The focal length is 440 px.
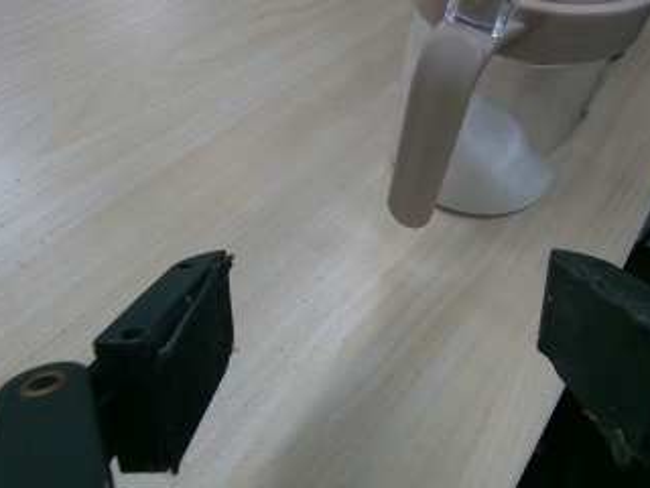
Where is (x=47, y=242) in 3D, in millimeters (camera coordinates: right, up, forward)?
(-111, 0, 183)

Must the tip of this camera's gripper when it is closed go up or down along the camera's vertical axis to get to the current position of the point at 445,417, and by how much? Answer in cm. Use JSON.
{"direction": "down", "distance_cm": 5.1}

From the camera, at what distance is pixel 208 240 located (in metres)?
0.185

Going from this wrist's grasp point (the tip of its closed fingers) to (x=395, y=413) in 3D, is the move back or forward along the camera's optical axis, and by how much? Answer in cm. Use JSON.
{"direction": "forward", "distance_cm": 3.1}

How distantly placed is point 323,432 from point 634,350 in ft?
0.320

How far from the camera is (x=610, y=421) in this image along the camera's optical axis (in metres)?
0.073

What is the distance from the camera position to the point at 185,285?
3.20 inches

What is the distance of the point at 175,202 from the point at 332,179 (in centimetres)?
7.0

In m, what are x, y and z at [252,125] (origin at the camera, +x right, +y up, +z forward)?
(-0.037, 0.061, 0.230)

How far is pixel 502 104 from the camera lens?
0.149 m

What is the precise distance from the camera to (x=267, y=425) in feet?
0.463

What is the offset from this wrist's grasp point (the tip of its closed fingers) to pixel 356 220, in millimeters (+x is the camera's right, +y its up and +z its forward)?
(-3, 17, 81)

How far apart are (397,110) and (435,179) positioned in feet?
0.357

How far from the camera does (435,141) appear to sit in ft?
0.432

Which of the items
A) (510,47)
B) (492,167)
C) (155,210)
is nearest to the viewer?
(510,47)

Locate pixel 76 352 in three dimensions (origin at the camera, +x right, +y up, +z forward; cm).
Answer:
(-8.5, -3.7, 15.5)

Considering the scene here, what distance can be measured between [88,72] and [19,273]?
0.137 metres

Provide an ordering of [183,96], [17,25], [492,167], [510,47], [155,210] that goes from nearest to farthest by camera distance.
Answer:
[510,47]
[492,167]
[155,210]
[183,96]
[17,25]

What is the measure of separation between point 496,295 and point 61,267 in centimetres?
17.0

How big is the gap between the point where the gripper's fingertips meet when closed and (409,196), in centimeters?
4.7

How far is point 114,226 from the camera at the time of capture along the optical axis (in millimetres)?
188

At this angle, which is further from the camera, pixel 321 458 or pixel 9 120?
pixel 9 120

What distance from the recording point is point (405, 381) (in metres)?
0.149

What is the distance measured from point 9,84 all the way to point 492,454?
0.292 meters

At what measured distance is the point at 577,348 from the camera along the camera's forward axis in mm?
83

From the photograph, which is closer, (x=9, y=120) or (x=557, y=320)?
(x=557, y=320)

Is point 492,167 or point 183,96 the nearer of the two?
point 492,167
